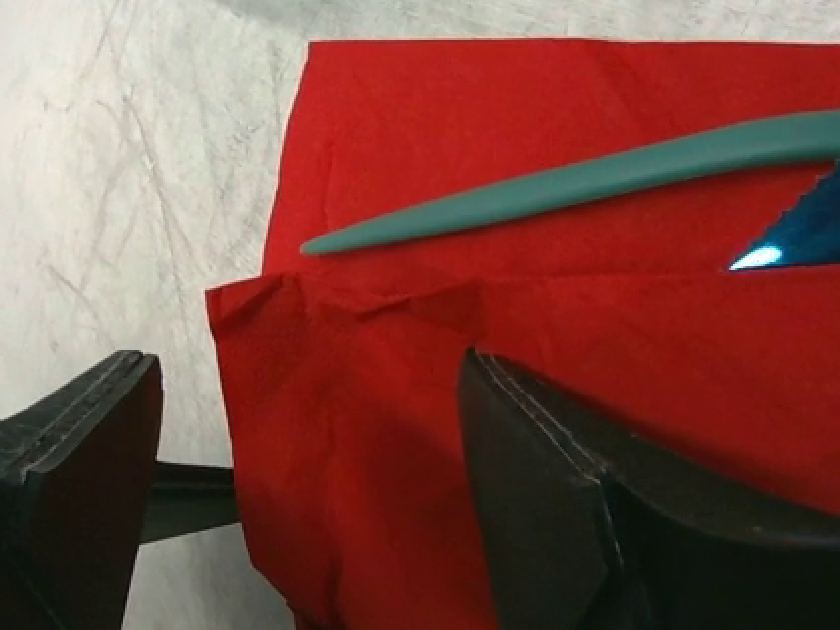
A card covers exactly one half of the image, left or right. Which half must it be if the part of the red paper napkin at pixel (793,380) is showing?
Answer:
Left.
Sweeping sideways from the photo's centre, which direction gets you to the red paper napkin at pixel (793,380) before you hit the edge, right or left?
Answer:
Right.
